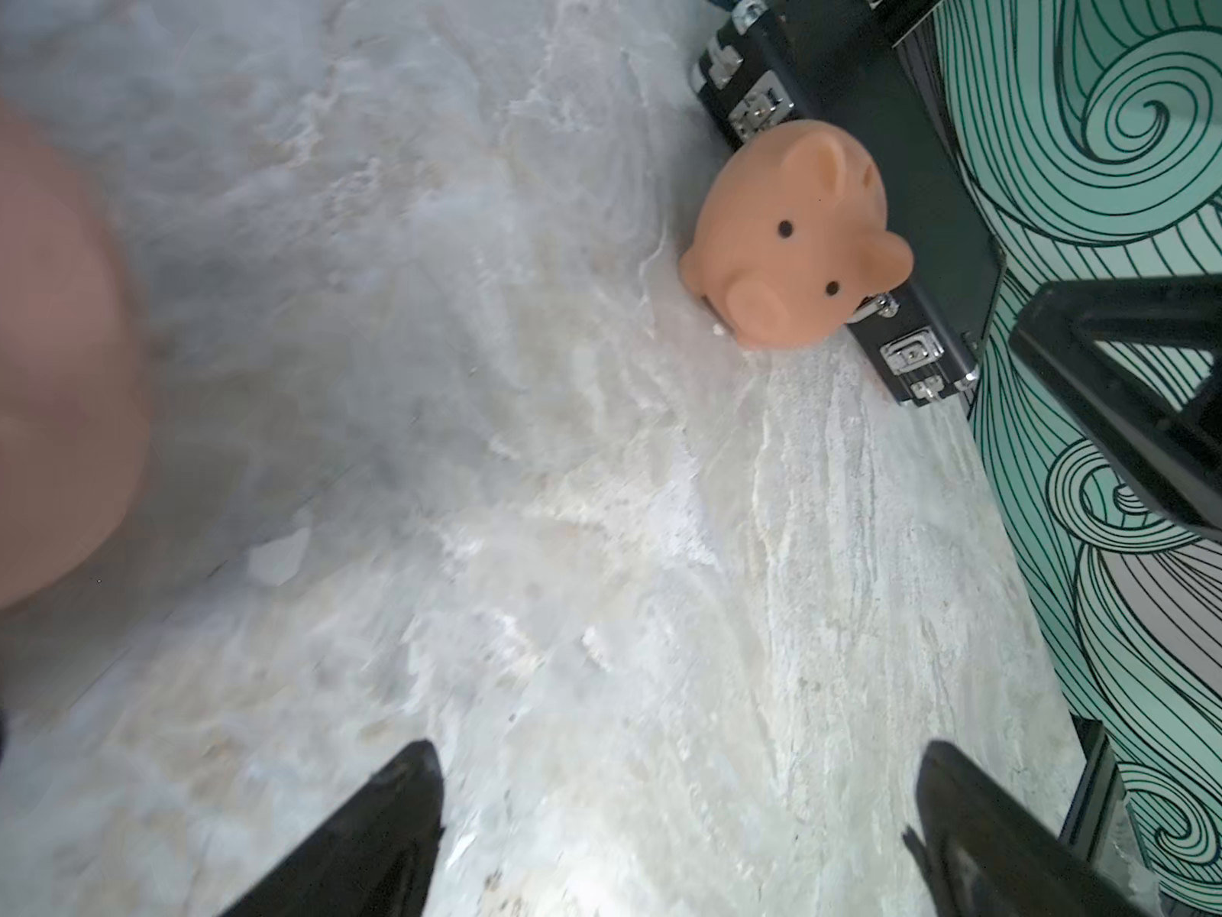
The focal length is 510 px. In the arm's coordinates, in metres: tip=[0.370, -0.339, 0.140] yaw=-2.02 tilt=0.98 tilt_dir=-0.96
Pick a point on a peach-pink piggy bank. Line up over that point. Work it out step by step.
Peach-pink piggy bank: pixel (792, 253)
Where the gripper would land: (477, 710)
Error right in the image ≈ 0.106 m
Error up in the image ≈ 0.195 m
Image right, in the arm's axes = (cos(yaw), sin(yaw)) = (cos(-2.02), sin(-2.02)) = (-0.434, -0.901)
Image up, in the arm's axes = (-sin(yaw), cos(yaw)) = (0.901, -0.434)
Move = error right * image right + error up * image up = 0.106 * (-0.434, -0.901) + 0.195 * (0.901, -0.434) = (0.130, -0.180) m
Goal = tip + move = (0.370, -0.339) + (0.130, -0.180) = (0.500, -0.519) m
Length of the move = sqrt(0.130^2 + (-0.180)^2) = 0.222 m
Lined up already (within 0.02 m)? 0.222 >= 0.02, so no
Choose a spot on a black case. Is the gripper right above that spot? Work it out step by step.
Black case: pixel (803, 59)
Where the gripper would land: (477, 710)
Error right in the image ≈ 0.146 m
Error up in the image ≈ 0.370 m
Image right, in the arm's axes = (cos(yaw), sin(yaw)) = (cos(-2.02), sin(-2.02)) = (-0.434, -0.901)
Image up, in the arm's axes = (-sin(yaw), cos(yaw)) = (0.901, -0.434)
Move = error right * image right + error up * image up = 0.146 * (-0.434, -0.901) + 0.370 * (0.901, -0.434) = (0.270, -0.292) m
Goal = tip + move = (0.370, -0.339) + (0.270, -0.292) = (0.640, -0.631) m
Length of the move = sqrt(0.270^2 + (-0.292)^2) = 0.398 m
Lined up (within 0.02 m)? 0.398 >= 0.02, so no
